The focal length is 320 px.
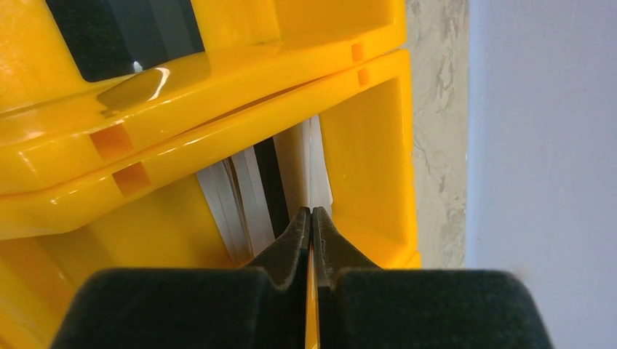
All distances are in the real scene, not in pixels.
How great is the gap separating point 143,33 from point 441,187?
347mm

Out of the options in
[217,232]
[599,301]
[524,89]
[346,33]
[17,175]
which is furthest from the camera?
[599,301]

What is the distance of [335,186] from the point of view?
211mm

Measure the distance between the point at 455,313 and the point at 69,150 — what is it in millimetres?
77

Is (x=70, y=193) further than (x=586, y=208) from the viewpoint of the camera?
No

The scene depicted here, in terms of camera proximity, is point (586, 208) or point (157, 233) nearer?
point (157, 233)

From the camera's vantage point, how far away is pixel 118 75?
13.0 centimetres

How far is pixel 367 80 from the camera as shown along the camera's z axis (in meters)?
0.12

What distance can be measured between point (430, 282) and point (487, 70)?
0.43 meters

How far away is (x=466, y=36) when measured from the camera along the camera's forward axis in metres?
0.34

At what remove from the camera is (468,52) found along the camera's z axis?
0.38m

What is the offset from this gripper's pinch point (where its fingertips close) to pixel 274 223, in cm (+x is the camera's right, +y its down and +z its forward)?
(-2.1, 1.0, 3.4)

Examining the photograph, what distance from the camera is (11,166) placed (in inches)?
2.46

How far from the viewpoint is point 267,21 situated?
0.17 m

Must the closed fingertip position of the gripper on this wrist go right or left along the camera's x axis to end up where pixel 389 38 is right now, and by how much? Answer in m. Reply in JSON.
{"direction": "right", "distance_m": 0.033}

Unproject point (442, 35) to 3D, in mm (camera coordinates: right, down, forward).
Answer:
(127, -142, 310)

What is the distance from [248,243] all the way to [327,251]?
107mm

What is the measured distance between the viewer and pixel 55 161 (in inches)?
2.56

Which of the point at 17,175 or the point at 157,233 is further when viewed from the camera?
the point at 157,233

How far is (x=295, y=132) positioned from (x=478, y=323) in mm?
153

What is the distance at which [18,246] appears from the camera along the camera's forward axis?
0.10m

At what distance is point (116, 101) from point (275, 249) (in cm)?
6.2

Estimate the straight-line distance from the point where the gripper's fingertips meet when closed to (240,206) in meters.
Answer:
0.05

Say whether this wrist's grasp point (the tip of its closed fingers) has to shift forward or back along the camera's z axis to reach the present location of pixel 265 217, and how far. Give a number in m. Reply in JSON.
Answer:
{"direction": "forward", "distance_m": 0.029}

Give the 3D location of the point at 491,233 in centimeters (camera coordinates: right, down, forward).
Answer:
(27.6, 8.4, 49.0)

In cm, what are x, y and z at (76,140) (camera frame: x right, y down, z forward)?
(-5.1, -0.8, 6.7)

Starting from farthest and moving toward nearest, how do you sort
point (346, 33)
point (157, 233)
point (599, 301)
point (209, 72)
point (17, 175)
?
point (599, 301)
point (157, 233)
point (346, 33)
point (209, 72)
point (17, 175)
